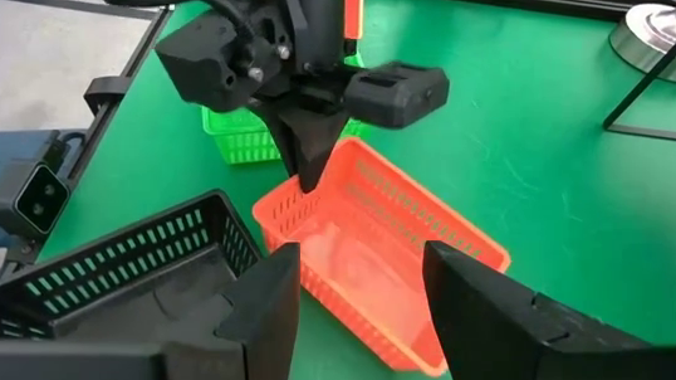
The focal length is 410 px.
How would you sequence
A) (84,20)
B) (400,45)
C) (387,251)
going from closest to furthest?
(387,251), (400,45), (84,20)

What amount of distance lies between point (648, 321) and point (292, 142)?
31.3 cm

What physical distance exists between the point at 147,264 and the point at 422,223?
20.3cm

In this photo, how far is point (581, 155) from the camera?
1.410 feet

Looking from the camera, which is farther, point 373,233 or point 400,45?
point 400,45

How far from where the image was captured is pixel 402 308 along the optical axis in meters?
0.306

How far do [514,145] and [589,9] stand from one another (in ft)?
1.044

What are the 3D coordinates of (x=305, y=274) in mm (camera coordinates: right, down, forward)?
(-22, 58, 279)

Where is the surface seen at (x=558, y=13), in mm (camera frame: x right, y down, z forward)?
(316, -253, 594)

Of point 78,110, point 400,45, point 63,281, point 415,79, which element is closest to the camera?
point 415,79

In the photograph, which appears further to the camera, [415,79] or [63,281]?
[63,281]

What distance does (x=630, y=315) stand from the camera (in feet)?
1.085

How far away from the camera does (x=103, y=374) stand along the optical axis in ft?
0.114

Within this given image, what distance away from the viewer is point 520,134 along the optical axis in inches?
17.27

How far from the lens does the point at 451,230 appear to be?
0.927 ft

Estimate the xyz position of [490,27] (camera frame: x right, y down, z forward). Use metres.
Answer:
(0.205, -0.219, 0.556)

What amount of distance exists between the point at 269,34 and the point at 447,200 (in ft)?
0.773

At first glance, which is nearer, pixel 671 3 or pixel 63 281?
pixel 63 281

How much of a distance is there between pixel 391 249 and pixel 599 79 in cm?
38.1

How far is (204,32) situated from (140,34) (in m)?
1.941

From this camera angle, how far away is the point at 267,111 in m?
0.251

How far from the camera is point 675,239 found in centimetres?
38.0

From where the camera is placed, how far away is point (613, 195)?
403 millimetres
